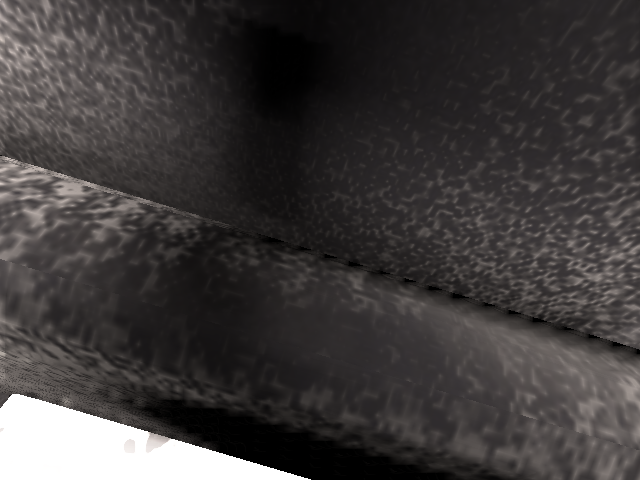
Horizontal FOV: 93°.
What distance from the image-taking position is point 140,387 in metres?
0.13

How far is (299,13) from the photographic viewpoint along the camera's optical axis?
11.3 cm

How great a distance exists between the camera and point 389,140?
0.14 metres

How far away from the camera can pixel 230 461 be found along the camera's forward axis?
25.9 centimetres

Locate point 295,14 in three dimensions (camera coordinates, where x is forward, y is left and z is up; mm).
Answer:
(113, 9, 85)

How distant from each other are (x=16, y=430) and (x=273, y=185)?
0.30 metres

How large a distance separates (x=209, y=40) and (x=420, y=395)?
166 millimetres

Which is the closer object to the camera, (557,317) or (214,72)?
(214,72)

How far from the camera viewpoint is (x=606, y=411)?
122 mm

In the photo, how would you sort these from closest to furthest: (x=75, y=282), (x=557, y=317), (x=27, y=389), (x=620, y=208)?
(x=75, y=282)
(x=620, y=208)
(x=557, y=317)
(x=27, y=389)

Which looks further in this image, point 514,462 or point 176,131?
point 176,131

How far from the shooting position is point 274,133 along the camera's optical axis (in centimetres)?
14.6

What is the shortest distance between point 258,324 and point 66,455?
0.26 metres

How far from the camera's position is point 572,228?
0.15 metres

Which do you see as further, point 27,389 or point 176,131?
point 27,389

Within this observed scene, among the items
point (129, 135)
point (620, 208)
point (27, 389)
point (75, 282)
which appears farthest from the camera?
point (27, 389)

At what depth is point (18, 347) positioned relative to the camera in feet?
0.41

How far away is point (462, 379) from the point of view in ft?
0.39

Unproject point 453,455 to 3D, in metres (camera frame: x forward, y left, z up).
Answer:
(0.119, -0.052, -0.085)

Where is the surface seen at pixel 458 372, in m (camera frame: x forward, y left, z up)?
(0.121, -0.055, -0.053)

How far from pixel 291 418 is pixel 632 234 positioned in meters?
0.18

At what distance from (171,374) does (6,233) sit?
0.280ft

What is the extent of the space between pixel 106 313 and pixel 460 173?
0.528ft
